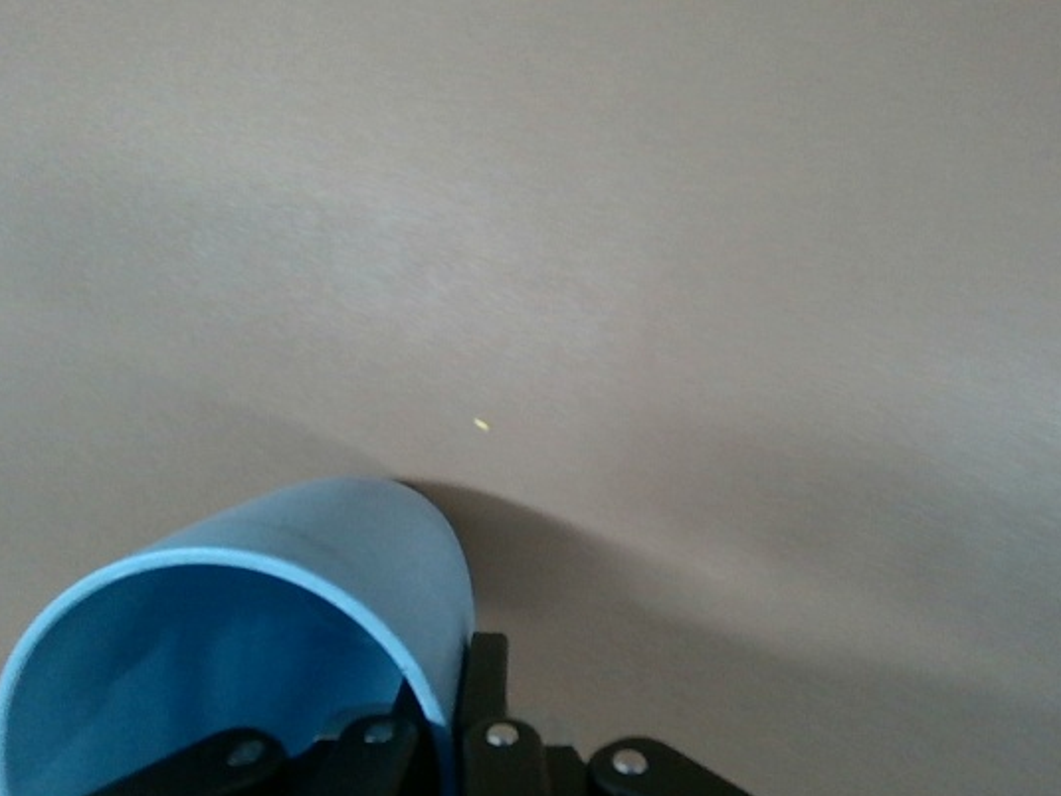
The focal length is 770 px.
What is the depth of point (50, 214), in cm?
24.5
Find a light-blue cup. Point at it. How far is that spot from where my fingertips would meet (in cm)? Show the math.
Where the fingertips would meet: pixel (460, 708), depth ≈ 16.4 cm
Light-blue cup: pixel (286, 616), depth ≈ 20.2 cm
Forward = object depth − fingertip depth = 20.2 − 16.4 = 3.8 cm
Right of the fingertips ≈ -4.8 cm
Down from the fingertips ≈ -1.0 cm
Distance = √(forward² + right² + down²) = √(3.8² + (-4.8)² + (-1.0)²) = 6.2 cm
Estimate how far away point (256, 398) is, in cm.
23.5
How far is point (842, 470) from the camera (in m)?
0.20
